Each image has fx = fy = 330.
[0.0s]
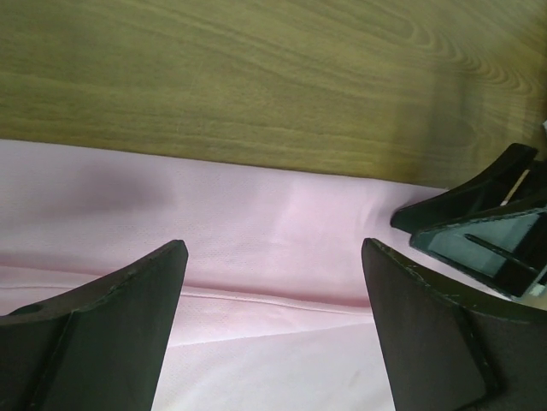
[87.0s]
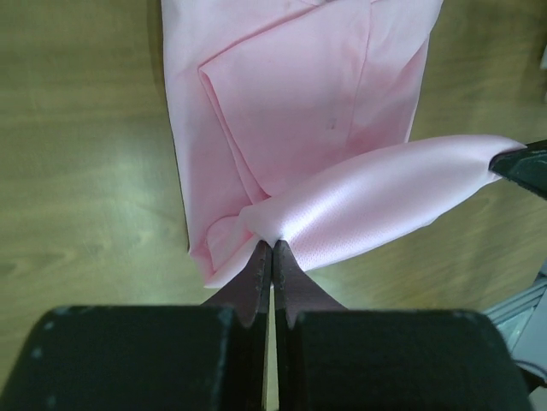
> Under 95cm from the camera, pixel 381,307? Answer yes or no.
Yes.
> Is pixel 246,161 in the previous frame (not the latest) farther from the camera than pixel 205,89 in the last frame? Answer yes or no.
No.
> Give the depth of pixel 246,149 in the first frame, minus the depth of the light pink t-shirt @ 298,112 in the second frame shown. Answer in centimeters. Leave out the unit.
-6.9
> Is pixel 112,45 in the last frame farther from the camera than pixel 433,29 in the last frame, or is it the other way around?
pixel 433,29 in the last frame
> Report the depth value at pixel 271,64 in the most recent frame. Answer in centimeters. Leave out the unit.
23.4
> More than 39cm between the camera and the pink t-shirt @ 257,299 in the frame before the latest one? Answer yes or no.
No.
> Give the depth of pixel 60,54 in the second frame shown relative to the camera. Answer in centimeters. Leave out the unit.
18.0
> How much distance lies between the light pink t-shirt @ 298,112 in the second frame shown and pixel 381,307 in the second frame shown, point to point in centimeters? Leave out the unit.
30.2
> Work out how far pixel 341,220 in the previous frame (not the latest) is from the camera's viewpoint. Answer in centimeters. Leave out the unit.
23.5
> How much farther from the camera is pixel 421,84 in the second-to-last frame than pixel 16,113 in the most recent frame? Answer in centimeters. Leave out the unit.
9.4
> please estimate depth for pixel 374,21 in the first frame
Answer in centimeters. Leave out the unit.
23.7
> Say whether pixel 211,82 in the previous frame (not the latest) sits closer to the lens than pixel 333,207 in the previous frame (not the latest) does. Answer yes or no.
Yes.
